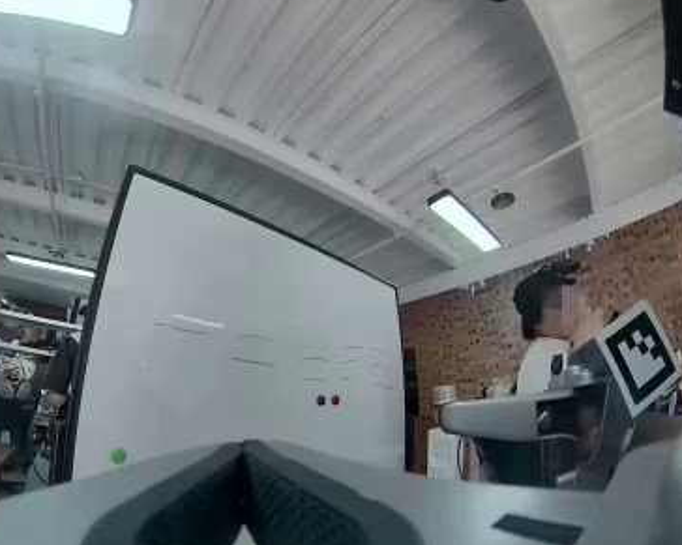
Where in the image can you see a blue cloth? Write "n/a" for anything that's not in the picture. n/a
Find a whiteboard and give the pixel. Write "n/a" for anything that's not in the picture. [244, 364]
